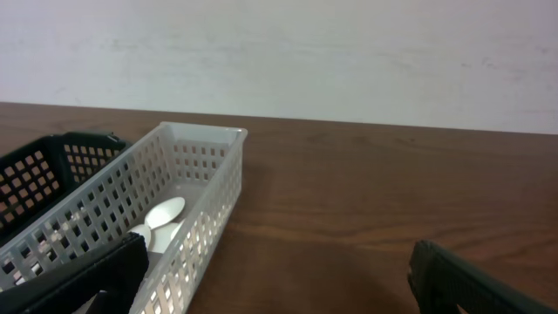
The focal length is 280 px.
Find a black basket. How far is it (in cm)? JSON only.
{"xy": [45, 168], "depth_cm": 34.5}
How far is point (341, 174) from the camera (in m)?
0.439
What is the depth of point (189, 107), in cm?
63.1
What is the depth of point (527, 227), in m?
0.343
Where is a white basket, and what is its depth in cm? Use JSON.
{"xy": [183, 161], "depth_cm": 39.3}
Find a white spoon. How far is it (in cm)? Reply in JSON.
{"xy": [163, 213], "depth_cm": 34.6}
